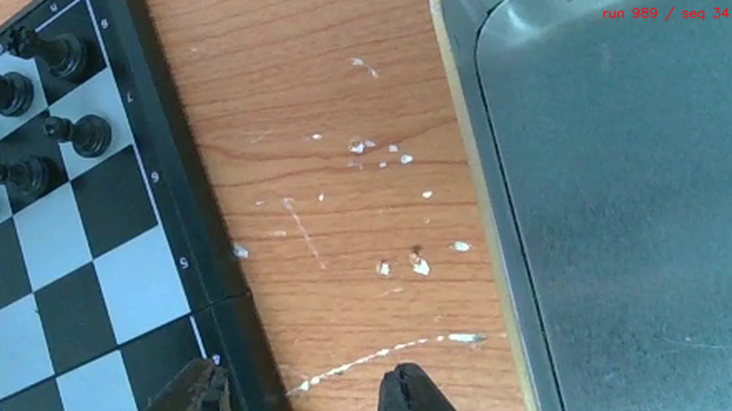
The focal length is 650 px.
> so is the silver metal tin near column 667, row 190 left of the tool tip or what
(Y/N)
N
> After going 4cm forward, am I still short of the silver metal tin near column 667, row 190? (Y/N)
Y
